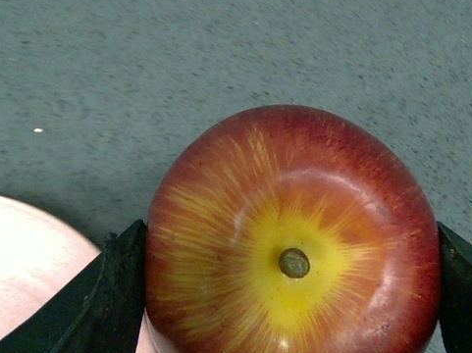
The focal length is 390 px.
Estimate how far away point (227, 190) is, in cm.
8.5
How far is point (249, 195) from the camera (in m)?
0.085
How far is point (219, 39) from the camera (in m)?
0.272
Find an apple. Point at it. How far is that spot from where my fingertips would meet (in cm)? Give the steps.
Where the fingertips would meet: at (288, 236), depth ≈ 10.2 cm
Apple: at (293, 277), depth ≈ 8.2 cm
Ahead = object depth - fingertip depth = 8.2 - 10.2 = -2.0 cm
Right of the fingertips ≈ -0.1 cm
Down from the fingertips ≈ 0.5 cm
Distance = sqrt(ahead^2 + right^2 + down^2) = sqrt((-2.0)^2 + (-0.1)^2 + 0.5^2) = 2.1 cm
